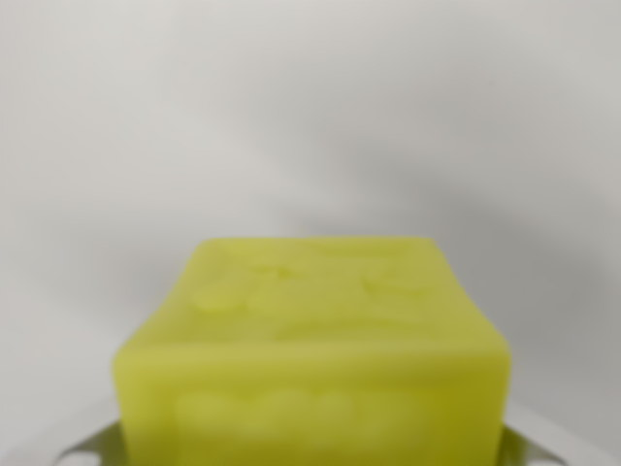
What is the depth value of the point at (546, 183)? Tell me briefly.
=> From the viewpoint of this photo, the point at (546, 183) is 17.5 cm away.
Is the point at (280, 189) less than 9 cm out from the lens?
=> No.
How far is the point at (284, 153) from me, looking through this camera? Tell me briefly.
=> The distance from the camera to the point at (284, 153) is 17.2 cm.
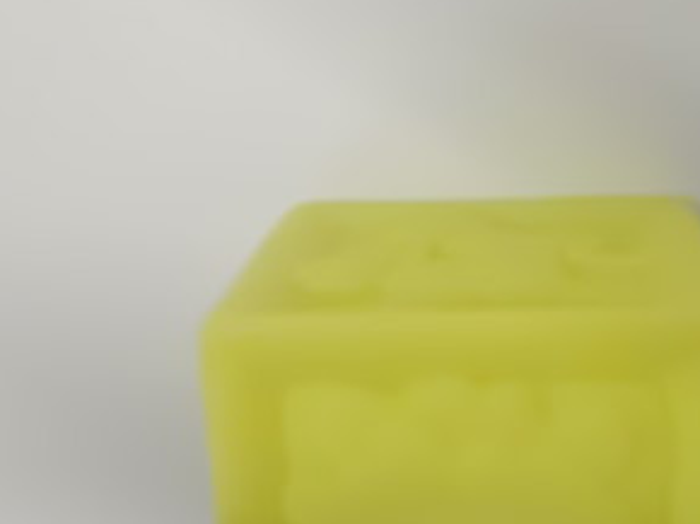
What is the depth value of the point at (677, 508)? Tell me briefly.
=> From the viewpoint of this photo, the point at (677, 508) is 12.1 cm away.
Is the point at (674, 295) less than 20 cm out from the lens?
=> Yes.
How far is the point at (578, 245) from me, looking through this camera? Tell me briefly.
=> The distance from the camera to the point at (578, 245) is 14.3 cm.
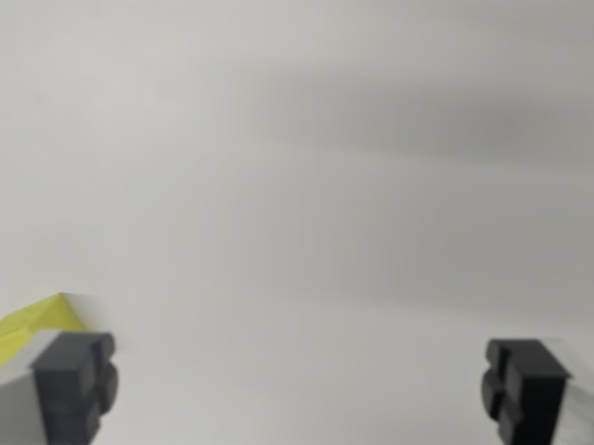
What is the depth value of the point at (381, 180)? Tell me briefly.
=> From the viewpoint of this photo, the point at (381, 180) is 35.2 cm away.
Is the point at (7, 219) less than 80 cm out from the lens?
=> Yes.
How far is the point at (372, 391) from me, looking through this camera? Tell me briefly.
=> The distance from the camera to the point at (372, 391) is 41.7 cm.
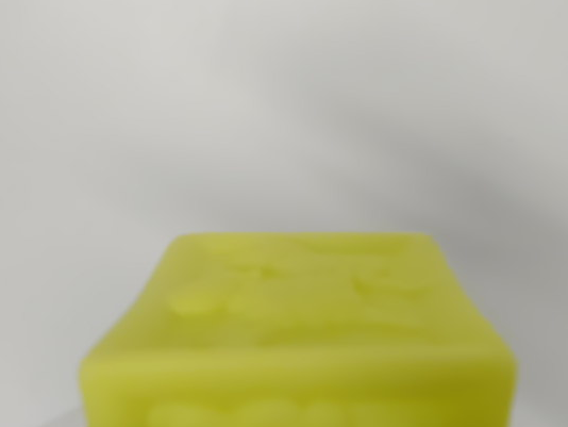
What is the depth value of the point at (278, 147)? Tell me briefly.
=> From the viewpoint of this photo, the point at (278, 147) is 31.3 cm away.
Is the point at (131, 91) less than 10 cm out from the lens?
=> No.
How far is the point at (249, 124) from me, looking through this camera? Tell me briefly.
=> The distance from the camera to the point at (249, 124) is 31.0 cm.
